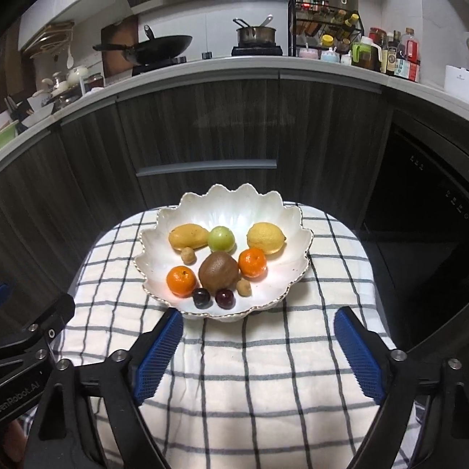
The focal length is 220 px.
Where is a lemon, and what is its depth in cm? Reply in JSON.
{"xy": [266, 237], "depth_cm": 35.7}
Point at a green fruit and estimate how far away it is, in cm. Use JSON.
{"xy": [221, 239], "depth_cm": 37.3}
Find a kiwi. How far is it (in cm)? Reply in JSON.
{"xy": [219, 271], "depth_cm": 31.8}
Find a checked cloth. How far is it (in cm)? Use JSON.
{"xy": [255, 379], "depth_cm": 25.6}
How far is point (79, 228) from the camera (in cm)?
87.6
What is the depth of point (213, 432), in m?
0.202
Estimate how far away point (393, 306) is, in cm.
66.9
